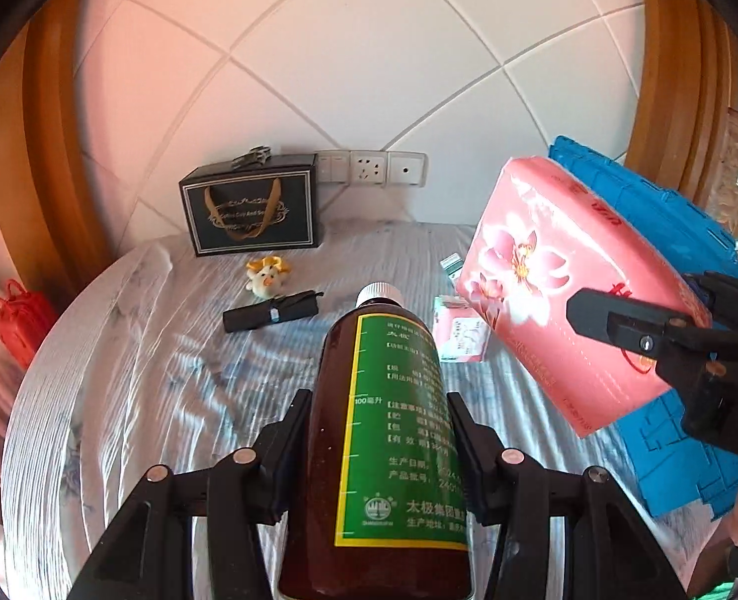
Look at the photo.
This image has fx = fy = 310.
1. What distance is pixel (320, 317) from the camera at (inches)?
Estimated at 17.2 in.
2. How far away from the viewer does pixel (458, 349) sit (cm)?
The depth is 35.9 cm.
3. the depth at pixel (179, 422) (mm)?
288 mm.
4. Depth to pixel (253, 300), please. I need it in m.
0.458 m from the camera.
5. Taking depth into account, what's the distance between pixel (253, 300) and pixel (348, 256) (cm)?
Straight line: 19.5 cm.
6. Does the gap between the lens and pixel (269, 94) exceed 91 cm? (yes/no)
No
